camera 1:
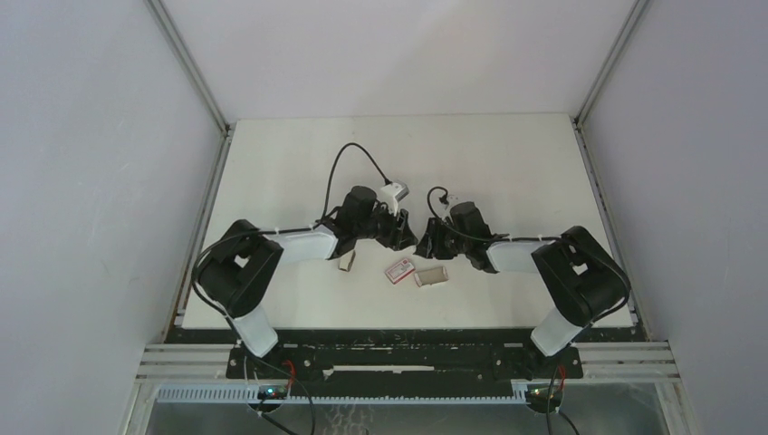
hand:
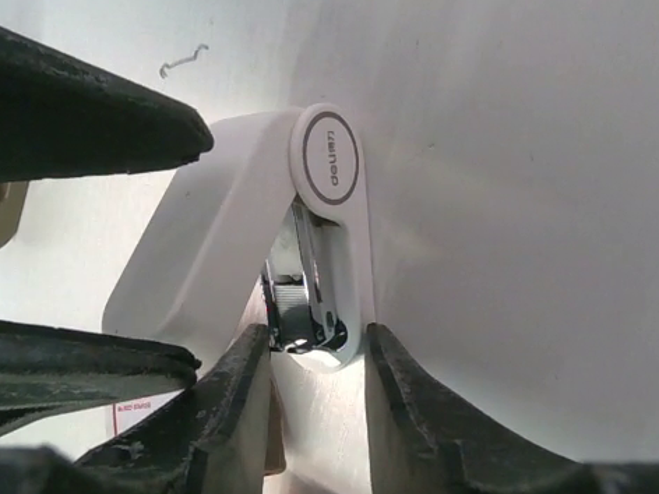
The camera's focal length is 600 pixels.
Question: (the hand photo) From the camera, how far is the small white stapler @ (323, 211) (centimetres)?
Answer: 13.6 centimetres

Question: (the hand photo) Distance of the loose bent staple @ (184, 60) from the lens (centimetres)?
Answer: 18.2 centimetres

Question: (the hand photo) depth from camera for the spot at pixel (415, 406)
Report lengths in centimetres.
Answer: 9.2 centimetres

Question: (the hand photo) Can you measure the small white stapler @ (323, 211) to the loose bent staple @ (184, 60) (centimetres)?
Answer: 7.8 centimetres

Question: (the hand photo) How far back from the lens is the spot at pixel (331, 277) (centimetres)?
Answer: 14.6 centimetres

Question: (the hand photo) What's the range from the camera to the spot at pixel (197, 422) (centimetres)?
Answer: 8.5 centimetres

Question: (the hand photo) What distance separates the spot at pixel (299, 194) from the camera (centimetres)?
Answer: 13.1 centimetres

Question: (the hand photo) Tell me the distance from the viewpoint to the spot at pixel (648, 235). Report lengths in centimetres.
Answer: 11.1 centimetres

